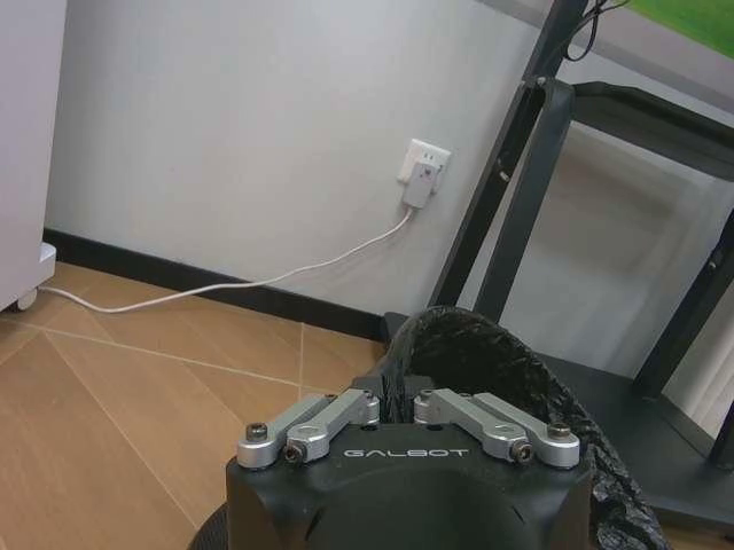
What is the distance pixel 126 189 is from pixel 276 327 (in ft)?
1.27

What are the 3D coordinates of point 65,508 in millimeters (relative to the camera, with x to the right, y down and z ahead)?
(-301, 223, 444)

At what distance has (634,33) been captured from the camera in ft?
2.76

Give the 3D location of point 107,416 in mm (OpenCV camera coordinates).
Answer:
(-331, 169, 566)

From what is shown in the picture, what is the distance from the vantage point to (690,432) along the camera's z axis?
900 millimetres

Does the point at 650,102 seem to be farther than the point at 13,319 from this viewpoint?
No

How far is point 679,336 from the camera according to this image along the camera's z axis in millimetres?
944

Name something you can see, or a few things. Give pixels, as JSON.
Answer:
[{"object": "power cord", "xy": [232, 285]}, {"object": "bin", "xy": [505, 371]}]

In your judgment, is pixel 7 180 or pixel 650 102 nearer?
pixel 7 180

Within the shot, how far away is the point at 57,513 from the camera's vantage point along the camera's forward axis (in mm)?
437

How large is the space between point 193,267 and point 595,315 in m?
0.91

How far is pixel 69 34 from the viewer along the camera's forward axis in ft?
2.43

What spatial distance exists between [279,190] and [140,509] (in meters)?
0.58

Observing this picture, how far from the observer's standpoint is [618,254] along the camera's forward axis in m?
1.01

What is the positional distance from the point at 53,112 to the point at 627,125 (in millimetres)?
835

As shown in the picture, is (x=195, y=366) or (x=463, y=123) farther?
(x=463, y=123)

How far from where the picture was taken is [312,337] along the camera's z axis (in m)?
0.93

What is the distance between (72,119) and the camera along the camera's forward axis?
78.7 centimetres
